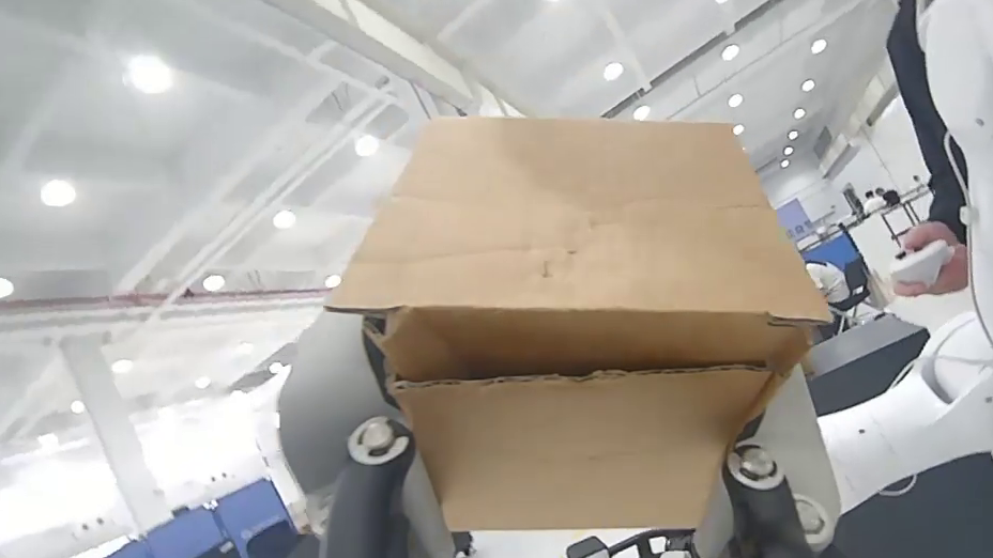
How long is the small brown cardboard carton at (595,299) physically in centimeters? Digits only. 10.3
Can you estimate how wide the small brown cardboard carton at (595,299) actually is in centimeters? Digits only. 7.0
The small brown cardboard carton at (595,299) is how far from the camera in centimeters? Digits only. 8.4
